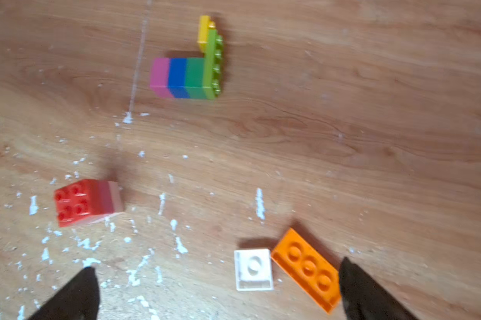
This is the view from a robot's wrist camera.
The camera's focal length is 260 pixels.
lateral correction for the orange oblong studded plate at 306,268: right
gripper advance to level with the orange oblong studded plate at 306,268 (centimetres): 10
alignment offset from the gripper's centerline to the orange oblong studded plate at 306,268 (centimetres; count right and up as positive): 8, -12
